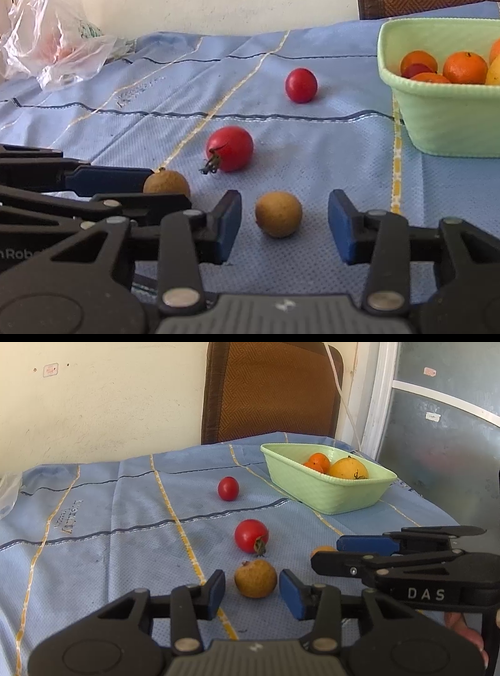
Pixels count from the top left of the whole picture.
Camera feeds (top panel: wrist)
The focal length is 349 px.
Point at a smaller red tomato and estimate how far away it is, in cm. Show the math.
Location: (300, 85)
Endpoints: (301, 67), (301, 104)
Span in the image = 104 - 67 = 37 px
True span ≈ 3.1 cm
Distance = focal length · true span / span in the image = 349 · 3.1 / 37 = 29.2 cm
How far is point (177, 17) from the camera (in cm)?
57.4
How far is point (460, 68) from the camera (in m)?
0.240
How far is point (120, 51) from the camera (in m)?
0.536
